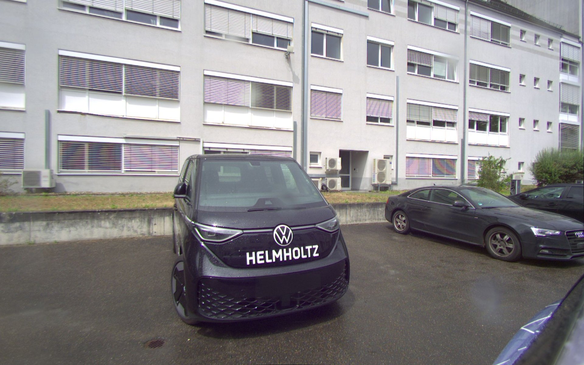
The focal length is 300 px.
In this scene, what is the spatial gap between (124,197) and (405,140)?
14.6m

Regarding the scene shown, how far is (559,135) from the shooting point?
76.0ft

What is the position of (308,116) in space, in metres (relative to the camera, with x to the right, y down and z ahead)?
(1.01, -3.04, 15.14)

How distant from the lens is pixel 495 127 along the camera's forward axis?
22.8 metres

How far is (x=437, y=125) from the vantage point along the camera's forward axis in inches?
735

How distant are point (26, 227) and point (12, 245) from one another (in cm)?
41

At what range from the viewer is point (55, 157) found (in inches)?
443

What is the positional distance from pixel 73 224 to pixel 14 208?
5.32 ft

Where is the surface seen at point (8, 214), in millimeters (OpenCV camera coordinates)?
(-5964, 724, 6438)

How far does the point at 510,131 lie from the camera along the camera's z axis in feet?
69.6

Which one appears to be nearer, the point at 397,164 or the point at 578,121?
the point at 397,164

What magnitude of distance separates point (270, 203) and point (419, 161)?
658 inches

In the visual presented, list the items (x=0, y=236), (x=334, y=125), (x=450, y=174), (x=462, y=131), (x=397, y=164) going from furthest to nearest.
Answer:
(x=450, y=174)
(x=462, y=131)
(x=397, y=164)
(x=334, y=125)
(x=0, y=236)

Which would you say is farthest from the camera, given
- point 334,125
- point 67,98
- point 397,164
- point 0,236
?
point 397,164

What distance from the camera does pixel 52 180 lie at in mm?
10930

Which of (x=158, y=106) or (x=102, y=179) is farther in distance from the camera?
(x=158, y=106)

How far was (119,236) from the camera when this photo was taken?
7220mm

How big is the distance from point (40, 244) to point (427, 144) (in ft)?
60.1

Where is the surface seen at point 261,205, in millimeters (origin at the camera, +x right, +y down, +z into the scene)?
(-297, 292, 3416)

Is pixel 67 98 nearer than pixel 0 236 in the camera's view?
No

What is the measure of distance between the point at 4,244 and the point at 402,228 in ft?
30.8

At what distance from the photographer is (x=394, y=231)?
27.9 ft

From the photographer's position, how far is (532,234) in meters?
5.42
